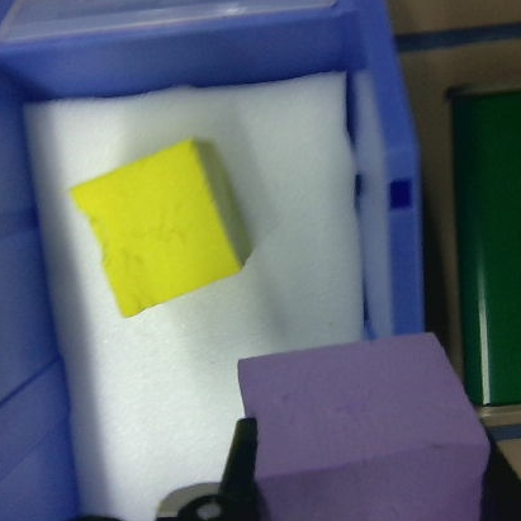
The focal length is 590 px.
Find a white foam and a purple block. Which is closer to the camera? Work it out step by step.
White foam: pixel (155, 399), depth: about 32.0 cm
Purple block: pixel (375, 446), depth: about 12.6 cm
Depths: 12.6 < 32.0
Answer: purple block
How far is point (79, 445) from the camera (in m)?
0.321
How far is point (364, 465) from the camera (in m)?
0.123
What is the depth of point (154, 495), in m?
0.322
